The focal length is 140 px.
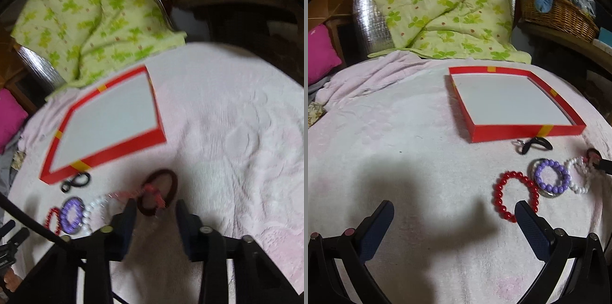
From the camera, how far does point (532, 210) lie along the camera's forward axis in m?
0.09

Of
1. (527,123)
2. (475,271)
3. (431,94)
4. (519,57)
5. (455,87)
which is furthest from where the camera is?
(519,57)

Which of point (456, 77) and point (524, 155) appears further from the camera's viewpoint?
point (456, 77)

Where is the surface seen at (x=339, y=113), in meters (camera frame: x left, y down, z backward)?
(0.352, -0.123, -0.304)

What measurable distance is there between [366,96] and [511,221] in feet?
1.59

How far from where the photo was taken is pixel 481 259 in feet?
0.38

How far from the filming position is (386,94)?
1.094 ft

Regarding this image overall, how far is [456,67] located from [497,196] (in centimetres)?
34.7

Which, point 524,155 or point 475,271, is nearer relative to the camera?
point 475,271

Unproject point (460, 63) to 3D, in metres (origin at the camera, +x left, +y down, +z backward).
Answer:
(-0.006, -0.340, -0.475)

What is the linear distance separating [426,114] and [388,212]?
0.667 feet

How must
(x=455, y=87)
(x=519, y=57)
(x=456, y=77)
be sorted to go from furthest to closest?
(x=519, y=57), (x=456, y=77), (x=455, y=87)

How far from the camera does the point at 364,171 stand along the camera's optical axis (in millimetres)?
179

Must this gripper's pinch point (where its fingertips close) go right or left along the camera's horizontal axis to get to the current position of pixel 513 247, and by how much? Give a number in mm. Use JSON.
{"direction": "right", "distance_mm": 67}

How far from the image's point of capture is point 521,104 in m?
0.28

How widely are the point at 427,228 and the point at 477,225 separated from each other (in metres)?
0.06

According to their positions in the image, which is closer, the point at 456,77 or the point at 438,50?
the point at 456,77

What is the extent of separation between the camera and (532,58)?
0.86 m

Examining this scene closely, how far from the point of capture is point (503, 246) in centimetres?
12.5

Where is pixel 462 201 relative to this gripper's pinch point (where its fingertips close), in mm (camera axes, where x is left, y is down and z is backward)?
(-9, 15, -31)

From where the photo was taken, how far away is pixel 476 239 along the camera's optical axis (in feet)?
0.43

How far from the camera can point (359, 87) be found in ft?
1.23

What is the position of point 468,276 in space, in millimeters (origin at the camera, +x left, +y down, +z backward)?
(-11, 126, -105)

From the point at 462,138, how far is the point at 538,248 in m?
0.18

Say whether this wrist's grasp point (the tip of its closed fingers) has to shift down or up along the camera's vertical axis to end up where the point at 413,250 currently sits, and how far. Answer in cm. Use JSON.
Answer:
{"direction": "down", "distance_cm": 6.2}

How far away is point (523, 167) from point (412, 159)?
0.509 ft

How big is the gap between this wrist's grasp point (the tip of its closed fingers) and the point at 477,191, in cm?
4.8
